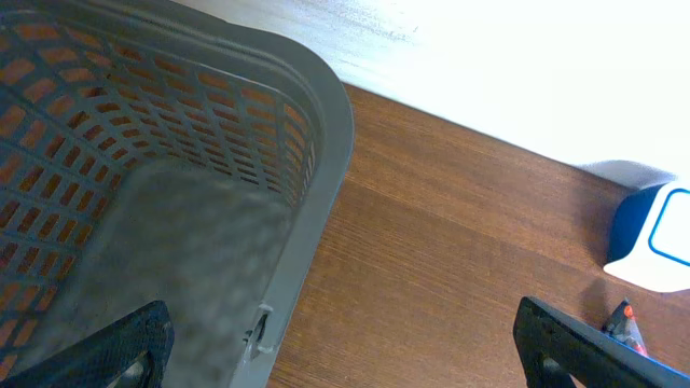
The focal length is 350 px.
From the camera, how far is the surface at 245,109? No need to be exact.
28cm
From the camera, how far is the surface at 59,301? No need to be exact.
39cm
From the camera, how far is the surface at 654,322? No need to be exact.
46cm
From the camera, how far is the surface at 429,279? No need to be exact.
46cm
From the camera, how far is the surface at 421,178? No need to be exact.
50cm
